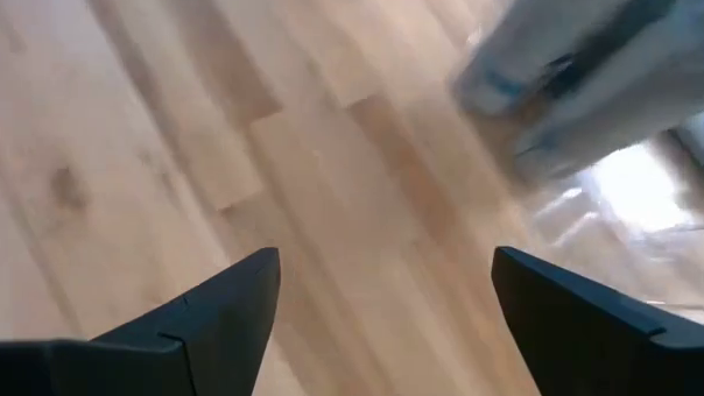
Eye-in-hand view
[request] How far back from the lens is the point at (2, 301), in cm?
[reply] 21.5
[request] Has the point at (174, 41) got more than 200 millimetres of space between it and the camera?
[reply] yes
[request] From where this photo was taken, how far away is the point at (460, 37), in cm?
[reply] 35.6
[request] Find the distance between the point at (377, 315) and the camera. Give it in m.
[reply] 0.259
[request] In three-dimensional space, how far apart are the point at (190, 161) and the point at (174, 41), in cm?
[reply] 10.1
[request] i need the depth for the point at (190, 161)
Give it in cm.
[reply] 26.4
